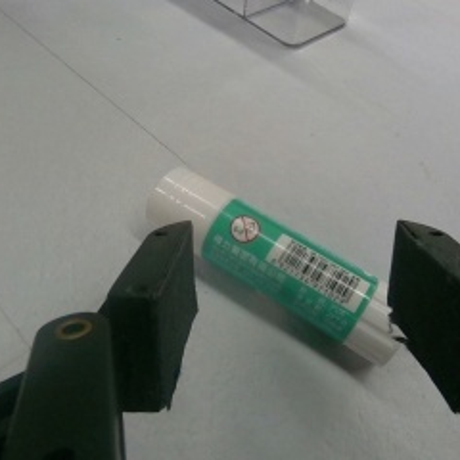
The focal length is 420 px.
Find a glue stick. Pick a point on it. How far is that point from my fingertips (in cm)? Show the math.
Where the fingertips would meet: at (288, 253), depth ≈ 11.2 cm
Glue stick: at (276, 263), depth ≈ 13.6 cm
Ahead = object depth - fingertip depth = 13.6 - 11.2 = 2.4 cm
Right of the fingertips ≈ -0.2 cm
Down from the fingertips ≈ 0.5 cm
Total distance = sqrt(ahead^2 + right^2 + down^2) = sqrt(2.4^2 + (-0.2)^2 + 0.5^2) = 2.5 cm
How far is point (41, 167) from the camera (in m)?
0.18
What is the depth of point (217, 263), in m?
0.15
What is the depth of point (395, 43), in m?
0.27
